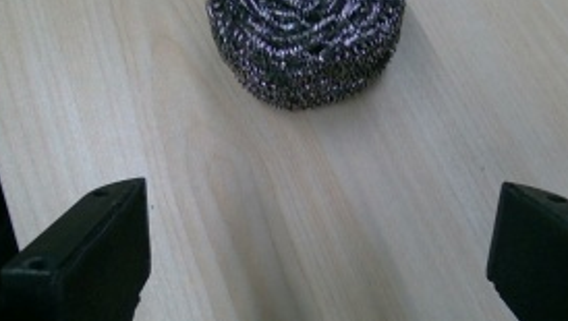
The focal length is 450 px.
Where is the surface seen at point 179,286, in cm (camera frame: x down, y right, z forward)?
(4.0, -3.4, 14.3)

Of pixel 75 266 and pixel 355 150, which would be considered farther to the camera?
pixel 355 150

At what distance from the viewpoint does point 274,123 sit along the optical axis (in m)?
0.155

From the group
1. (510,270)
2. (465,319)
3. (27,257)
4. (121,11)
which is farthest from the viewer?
(121,11)

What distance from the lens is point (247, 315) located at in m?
0.140

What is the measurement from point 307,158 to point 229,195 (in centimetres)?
2.9

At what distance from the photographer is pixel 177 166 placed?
0.152 metres

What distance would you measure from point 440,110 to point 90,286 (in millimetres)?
124

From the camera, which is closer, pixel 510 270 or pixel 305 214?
pixel 510 270

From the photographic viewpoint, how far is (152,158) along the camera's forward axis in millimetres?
153

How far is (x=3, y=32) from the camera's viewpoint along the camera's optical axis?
6.58 inches

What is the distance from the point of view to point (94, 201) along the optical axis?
0.083 m

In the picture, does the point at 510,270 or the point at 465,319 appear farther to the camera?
the point at 465,319

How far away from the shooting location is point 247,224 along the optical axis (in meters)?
0.147

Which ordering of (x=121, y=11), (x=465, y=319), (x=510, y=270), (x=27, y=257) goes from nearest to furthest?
(x=27, y=257) → (x=510, y=270) → (x=465, y=319) → (x=121, y=11)

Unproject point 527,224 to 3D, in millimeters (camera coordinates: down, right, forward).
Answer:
(12, 45, 84)

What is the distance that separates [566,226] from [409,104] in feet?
0.280

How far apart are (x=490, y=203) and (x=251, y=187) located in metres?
0.077

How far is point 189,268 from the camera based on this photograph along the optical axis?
14.4cm

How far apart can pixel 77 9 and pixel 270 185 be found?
0.100m

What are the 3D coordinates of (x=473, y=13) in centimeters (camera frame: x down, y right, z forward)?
(-5.2, 6.7, 16.2)

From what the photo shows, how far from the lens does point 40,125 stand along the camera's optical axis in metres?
0.158

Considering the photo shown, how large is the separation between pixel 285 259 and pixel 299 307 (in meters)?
0.015
